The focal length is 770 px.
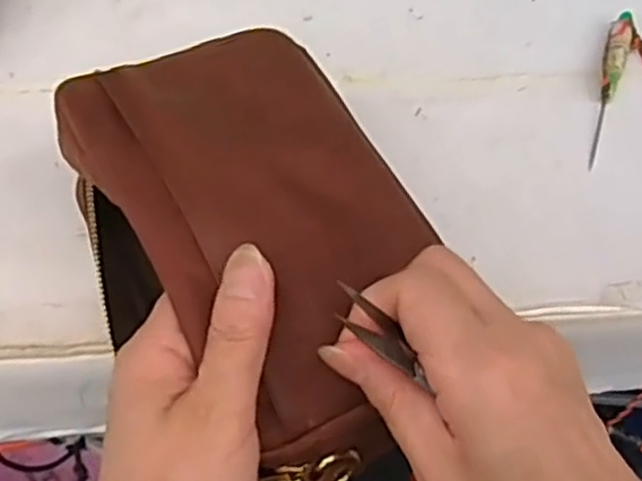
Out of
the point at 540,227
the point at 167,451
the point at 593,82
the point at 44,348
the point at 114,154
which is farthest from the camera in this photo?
the point at 593,82

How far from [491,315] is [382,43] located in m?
0.253

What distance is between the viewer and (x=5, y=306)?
36.0cm

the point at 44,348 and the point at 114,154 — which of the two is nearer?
the point at 114,154

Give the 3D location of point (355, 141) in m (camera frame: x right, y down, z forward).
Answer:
(0.015, -0.043, 0.334)

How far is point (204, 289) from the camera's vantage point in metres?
0.283

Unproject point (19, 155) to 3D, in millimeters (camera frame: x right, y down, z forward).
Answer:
(-155, -44, 411)

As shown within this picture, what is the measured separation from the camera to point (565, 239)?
39.3 centimetres

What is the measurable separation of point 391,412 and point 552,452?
5.6 centimetres

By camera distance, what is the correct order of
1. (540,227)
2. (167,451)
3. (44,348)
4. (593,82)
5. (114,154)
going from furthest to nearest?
(593,82)
(540,227)
(44,348)
(114,154)
(167,451)

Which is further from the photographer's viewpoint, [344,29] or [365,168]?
[344,29]

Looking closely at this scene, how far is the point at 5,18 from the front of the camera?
1.505 feet

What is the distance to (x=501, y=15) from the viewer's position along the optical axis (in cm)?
48.1

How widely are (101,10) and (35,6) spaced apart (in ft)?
0.122

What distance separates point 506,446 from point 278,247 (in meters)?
0.111

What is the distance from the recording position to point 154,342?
0.276m

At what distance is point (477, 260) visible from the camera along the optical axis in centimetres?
38.6

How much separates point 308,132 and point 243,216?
5.2 cm

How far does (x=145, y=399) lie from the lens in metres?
0.262

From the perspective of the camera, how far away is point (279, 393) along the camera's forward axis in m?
0.282

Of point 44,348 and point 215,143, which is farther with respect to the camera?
point 44,348

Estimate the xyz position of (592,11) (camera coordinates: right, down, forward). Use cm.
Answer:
(17.3, -14.5, 48.5)

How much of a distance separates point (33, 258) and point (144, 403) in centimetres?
14.7
